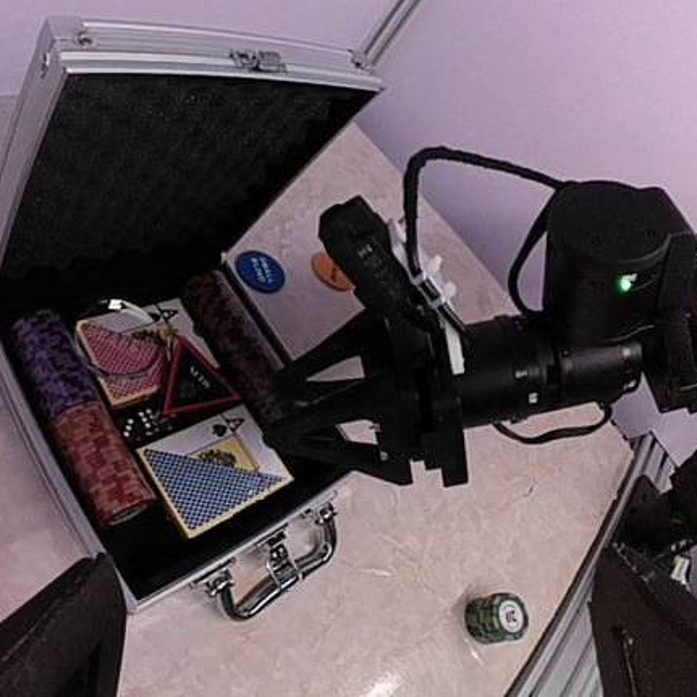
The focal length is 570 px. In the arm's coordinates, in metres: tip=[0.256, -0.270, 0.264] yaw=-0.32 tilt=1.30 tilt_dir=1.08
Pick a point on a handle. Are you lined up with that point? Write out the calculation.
Handle: at (287, 571)
Spot straight below the gripper: (113, 692)
Gap right in the picture ≈ 0.096 m
Gap up in the picture ≈ 0.096 m
Picture right, in the arm's axes = (cos(yaw), sin(yaw)) = (cos(-0.32), sin(-0.32)) = (0.949, -0.315)
Picture up, in the arm's axes = (-sin(yaw), cos(yaw)) = (0.315, 0.949)
Move = gap right × picture right + gap up × picture up = 0.096 × (0.949, -0.315) + 0.096 × (0.315, 0.949) = (0.121, 0.061) m
New position = tip + move = (0.256, -0.270) + (0.121, 0.061) = (0.377, -0.209) m
Distance to move = √(0.121² + 0.061²) = 0.136 m
Lined up (within 0.02 m)? 0.136 ≥ 0.02, so no
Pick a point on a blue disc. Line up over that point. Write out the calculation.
Blue disc: at (261, 272)
Spot straight below the gripper: (113, 692)
Gap right in the picture ≈ 0.055 m
Gap up in the picture ≈ 0.371 m
Picture right, in the arm's axes = (cos(yaw), sin(yaw)) = (cos(-0.32), sin(-0.32)) = (0.949, -0.315)
Picture up, in the arm's axes = (-sin(yaw), cos(yaw)) = (0.315, 0.949)
Move = gap right × picture right + gap up × picture up = 0.055 × (0.949, -0.315) + 0.371 × (0.315, 0.949) = (0.169, 0.335) m
New position = tip + move = (0.256, -0.270) + (0.169, 0.335) = (0.425, 0.065) m
Distance to move = √(0.169² + 0.335²) = 0.375 m
Lined up before moving (within 0.02 m)? 0.375 ≥ 0.02, so no
